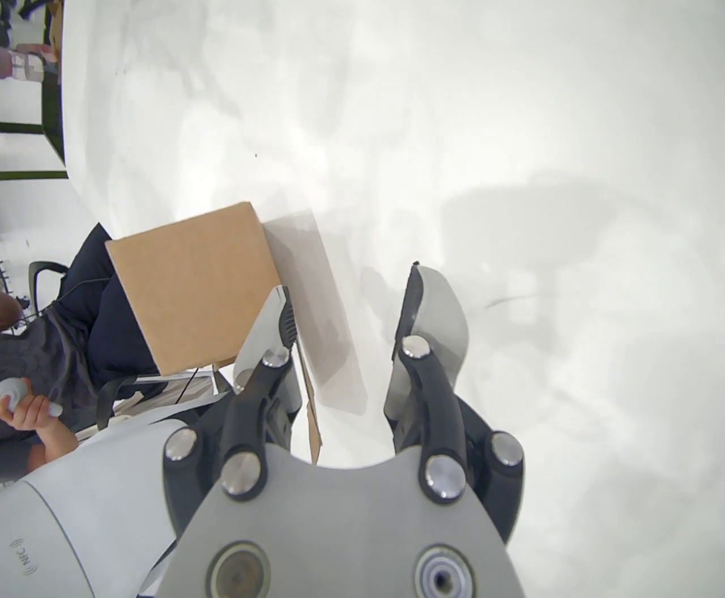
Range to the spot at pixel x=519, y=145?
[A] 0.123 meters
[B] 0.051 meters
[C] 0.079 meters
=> [A] 0.123 meters
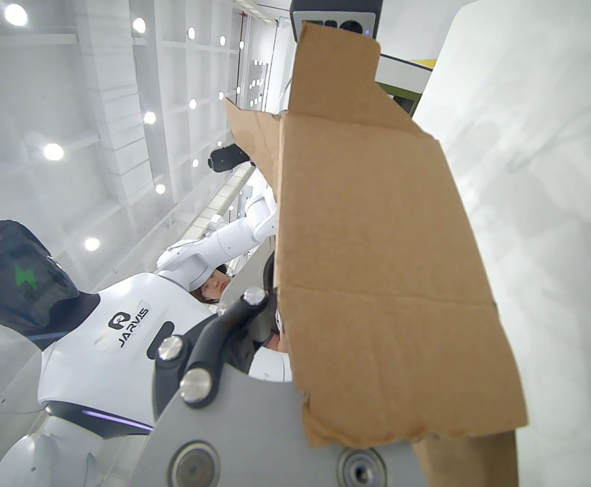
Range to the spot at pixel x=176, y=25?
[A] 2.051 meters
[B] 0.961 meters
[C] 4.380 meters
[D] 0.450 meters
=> [C] 4.380 meters
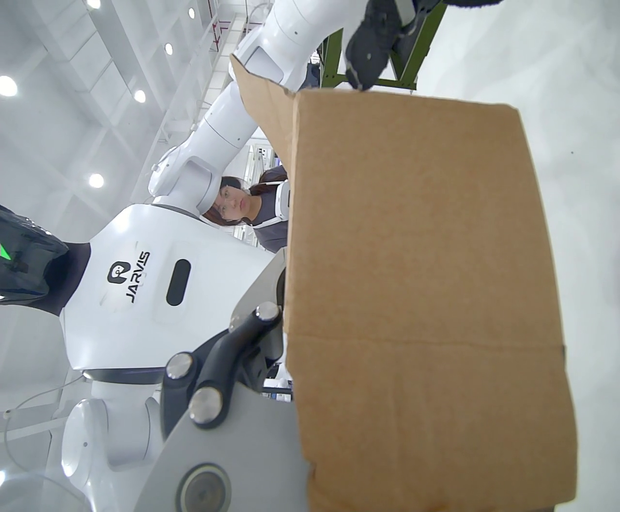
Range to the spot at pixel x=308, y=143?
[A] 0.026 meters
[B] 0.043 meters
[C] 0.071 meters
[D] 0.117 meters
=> [C] 0.071 meters
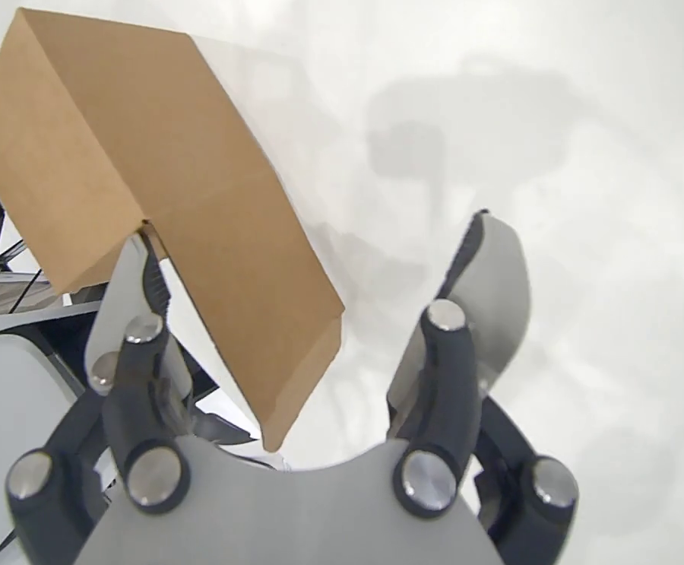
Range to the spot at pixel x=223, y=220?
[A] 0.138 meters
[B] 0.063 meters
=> [A] 0.138 meters
